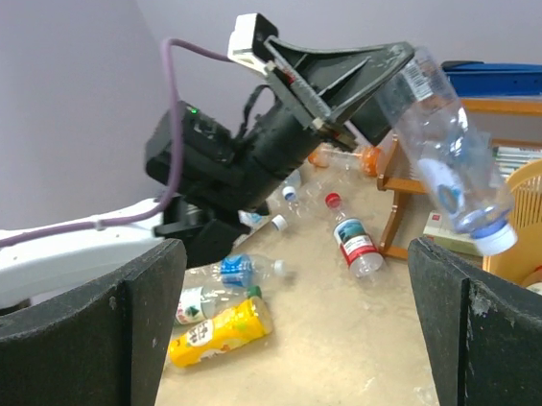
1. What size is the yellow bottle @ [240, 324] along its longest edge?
17.9 cm
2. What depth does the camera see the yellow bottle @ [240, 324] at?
68.3 cm
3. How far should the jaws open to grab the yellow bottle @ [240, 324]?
6.0 cm
